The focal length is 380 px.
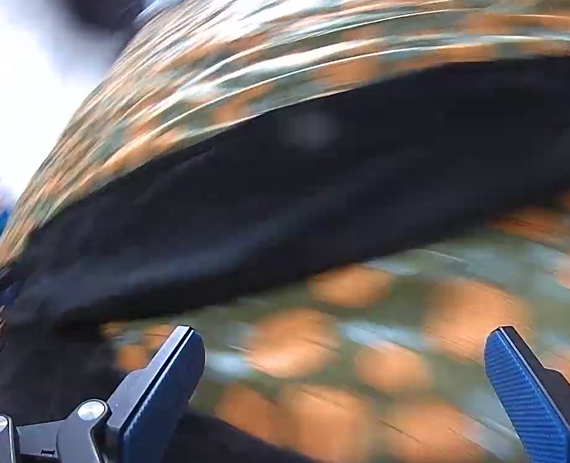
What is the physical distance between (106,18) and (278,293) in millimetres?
2630

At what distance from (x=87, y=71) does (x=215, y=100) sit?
7.819 ft

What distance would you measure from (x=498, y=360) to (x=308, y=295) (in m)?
0.156

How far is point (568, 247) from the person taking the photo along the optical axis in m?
0.172

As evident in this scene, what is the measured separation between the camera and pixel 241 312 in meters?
0.263

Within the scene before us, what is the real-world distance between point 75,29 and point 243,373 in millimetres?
2719

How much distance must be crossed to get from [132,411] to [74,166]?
63.0cm

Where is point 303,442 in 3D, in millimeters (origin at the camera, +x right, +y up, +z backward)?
(7, -116, -185)

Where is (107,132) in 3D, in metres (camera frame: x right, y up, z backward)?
(-0.315, 0.168, -0.596)

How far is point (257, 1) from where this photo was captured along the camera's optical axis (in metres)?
0.663

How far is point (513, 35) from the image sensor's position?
285mm

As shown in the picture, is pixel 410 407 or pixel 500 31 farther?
pixel 500 31

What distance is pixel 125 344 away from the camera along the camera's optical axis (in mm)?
290

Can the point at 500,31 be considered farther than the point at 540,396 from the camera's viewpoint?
Yes

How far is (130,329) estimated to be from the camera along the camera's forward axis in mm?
305

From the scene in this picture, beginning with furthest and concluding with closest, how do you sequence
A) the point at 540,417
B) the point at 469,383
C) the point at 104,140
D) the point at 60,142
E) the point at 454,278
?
1. the point at 60,142
2. the point at 104,140
3. the point at 454,278
4. the point at 469,383
5. the point at 540,417

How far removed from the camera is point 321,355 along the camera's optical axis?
21.3cm

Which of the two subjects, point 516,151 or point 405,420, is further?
point 516,151

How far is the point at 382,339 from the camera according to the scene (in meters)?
0.201

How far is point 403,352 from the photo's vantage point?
0.191m

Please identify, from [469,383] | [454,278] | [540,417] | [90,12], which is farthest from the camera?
[90,12]

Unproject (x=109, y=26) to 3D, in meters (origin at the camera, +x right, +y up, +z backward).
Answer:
(-1.248, 1.362, -2.122)

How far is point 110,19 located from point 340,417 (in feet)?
8.916
